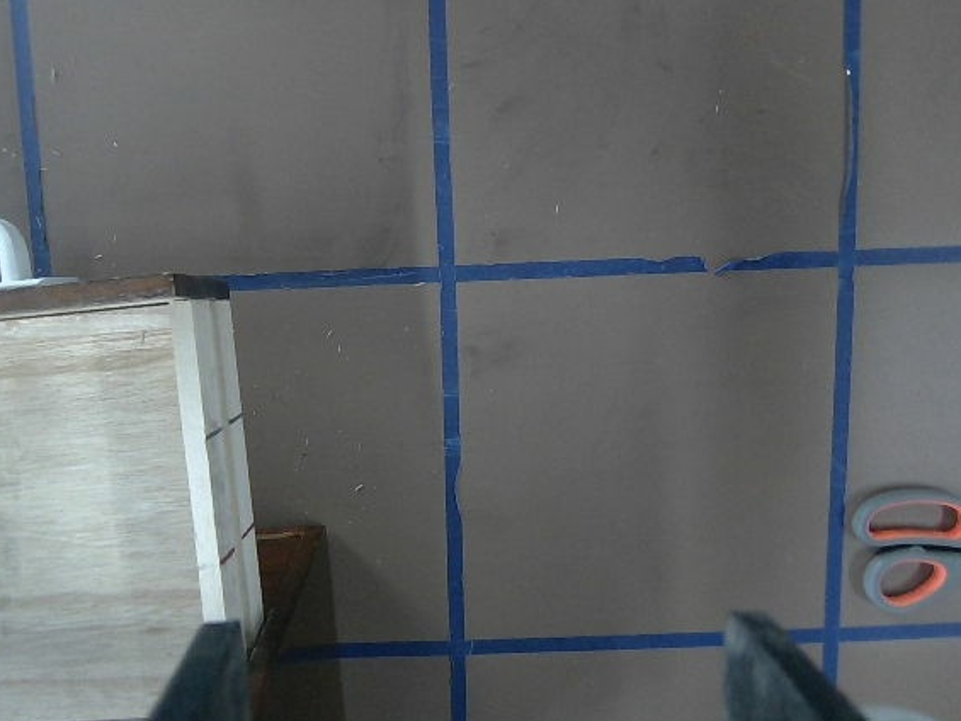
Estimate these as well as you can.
Check the wrist cam and decide if the hand goes up or down to aim at the white bar handle.
Options: up | down
up
What forward advance puts the fingertips level with the white bar handle?
Options: 173 mm | 307 mm
173 mm
How far left or right should I steer the arm to line up with the white bar handle?
Options: right 181 mm | left 181 mm
left 181 mm
